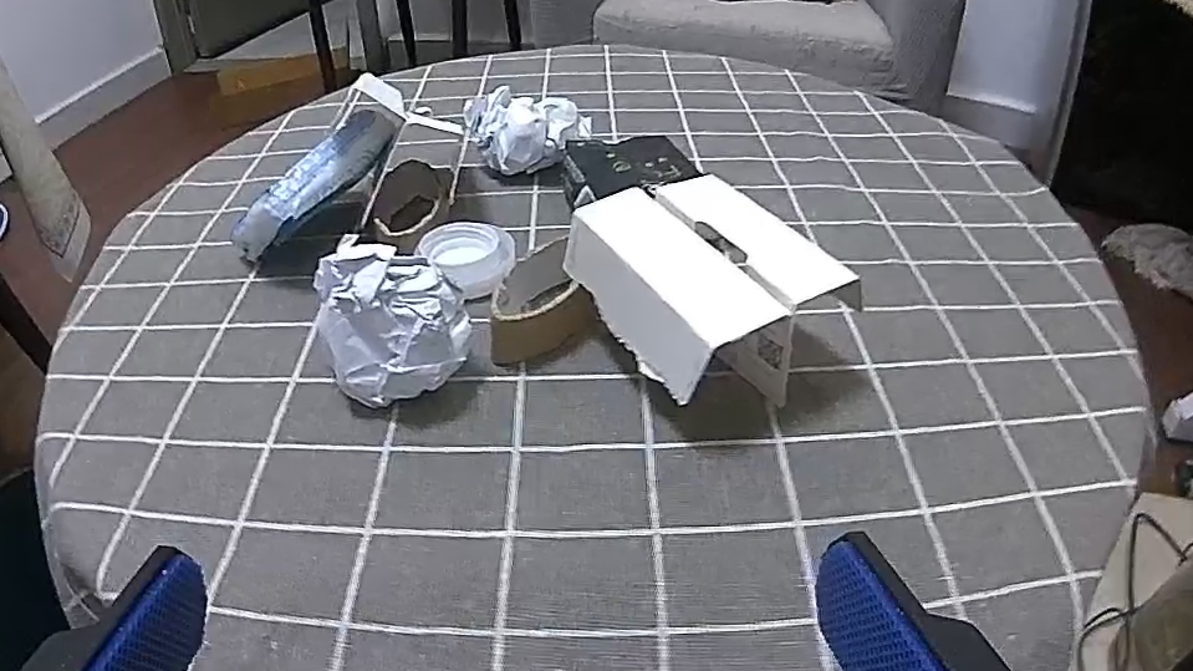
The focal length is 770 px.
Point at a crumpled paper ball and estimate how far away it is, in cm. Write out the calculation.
Location: (396, 329)
Endpoints: (362, 244), (420, 395)
Apparent size = √((420 - 362)² + (395 - 244)²) = 162 px
Physical size ≈ 5.1 cm
Depth = focal length × physical size / apparent size = 770 × 5.1 / 162 = 24.2 cm
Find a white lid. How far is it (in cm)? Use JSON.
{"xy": [468, 254], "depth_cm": 29.5}
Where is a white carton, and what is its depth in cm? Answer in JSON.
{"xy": [698, 295], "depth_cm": 21.7}
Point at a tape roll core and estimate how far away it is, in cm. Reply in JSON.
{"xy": [539, 316], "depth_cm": 25.5}
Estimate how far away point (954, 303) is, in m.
0.270
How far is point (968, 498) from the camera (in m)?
0.197
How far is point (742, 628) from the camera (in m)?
0.176
